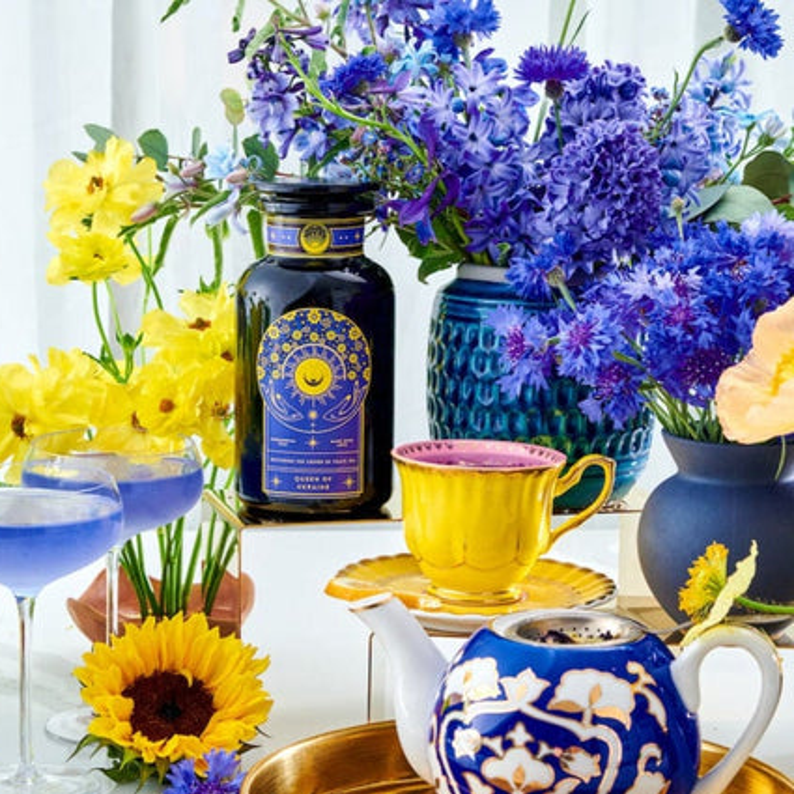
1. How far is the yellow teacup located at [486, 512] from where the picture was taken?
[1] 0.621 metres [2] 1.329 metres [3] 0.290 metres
[2] 1.329 metres
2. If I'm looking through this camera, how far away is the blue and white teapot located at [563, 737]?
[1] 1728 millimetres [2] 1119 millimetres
[2] 1119 millimetres
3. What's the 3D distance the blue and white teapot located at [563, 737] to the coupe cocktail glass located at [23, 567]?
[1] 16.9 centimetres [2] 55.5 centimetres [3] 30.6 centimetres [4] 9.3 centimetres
[3] 30.6 centimetres
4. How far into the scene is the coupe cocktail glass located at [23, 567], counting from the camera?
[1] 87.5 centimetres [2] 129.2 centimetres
[2] 129.2 centimetres
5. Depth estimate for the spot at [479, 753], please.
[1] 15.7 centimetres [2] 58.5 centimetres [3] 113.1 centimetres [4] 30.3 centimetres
[3] 113.1 centimetres
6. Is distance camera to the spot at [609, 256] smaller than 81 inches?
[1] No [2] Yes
[2] Yes
